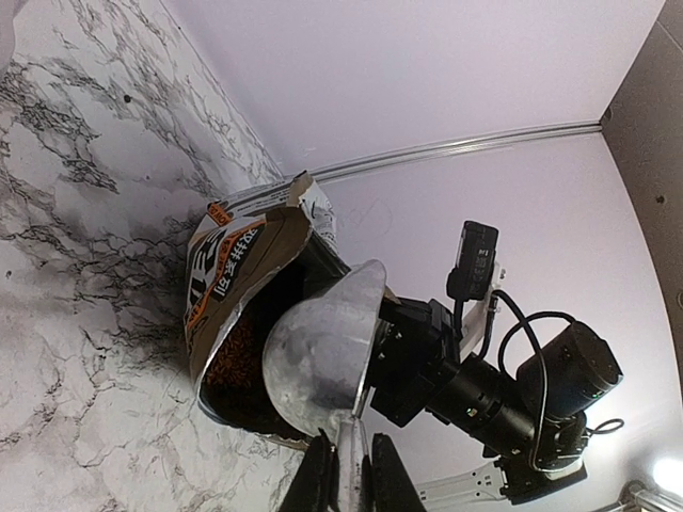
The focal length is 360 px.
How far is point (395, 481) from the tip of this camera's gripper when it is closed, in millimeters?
27

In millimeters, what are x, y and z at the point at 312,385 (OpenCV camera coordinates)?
(-11, 39, 109)

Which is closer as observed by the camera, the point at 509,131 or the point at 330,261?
the point at 330,261

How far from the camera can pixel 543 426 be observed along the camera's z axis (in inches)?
8.94

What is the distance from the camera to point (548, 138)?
35.20 inches

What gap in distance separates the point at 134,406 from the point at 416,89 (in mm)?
757

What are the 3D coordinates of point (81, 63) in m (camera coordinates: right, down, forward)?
(-0.244, -0.183, 0.232)

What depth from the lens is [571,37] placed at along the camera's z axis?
0.568 meters

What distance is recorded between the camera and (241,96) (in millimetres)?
642

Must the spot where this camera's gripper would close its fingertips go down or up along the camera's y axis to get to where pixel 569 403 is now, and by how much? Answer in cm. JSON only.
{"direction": "down", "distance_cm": 4.4}

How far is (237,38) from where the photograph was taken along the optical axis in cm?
51.4

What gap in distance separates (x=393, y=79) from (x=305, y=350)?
707mm

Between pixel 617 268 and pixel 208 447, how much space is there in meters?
0.971

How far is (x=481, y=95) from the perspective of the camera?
0.748m

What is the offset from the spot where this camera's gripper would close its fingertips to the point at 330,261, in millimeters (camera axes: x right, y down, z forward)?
(-13, -54, 137)

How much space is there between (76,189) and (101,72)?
0.135 meters

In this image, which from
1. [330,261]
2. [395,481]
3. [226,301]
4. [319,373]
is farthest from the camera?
[330,261]

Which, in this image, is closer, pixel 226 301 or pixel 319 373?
pixel 319 373

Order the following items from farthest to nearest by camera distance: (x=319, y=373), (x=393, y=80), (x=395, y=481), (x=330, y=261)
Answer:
(x=393, y=80)
(x=330, y=261)
(x=319, y=373)
(x=395, y=481)

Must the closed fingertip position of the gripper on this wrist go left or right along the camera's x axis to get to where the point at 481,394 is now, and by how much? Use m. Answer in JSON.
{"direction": "right", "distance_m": 0.096}

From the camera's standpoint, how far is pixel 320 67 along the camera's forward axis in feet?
2.033

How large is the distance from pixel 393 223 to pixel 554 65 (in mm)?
567

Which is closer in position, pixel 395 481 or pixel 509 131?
pixel 395 481

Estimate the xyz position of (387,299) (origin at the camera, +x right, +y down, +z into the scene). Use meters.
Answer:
(0.029, 0.026, 0.258)

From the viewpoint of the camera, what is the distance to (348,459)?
77mm

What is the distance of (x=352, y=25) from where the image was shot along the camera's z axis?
20.96 inches

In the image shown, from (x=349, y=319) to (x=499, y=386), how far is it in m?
0.182
